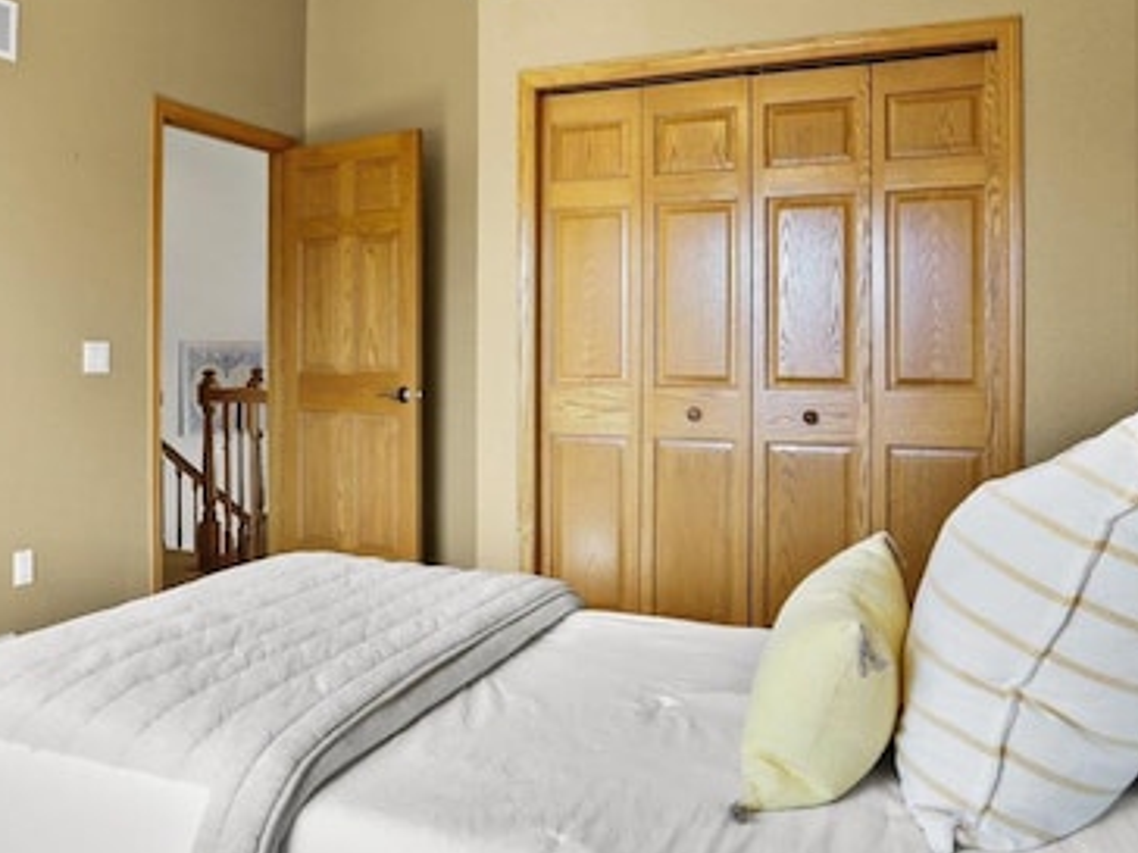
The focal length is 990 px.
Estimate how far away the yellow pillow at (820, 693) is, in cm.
119.8
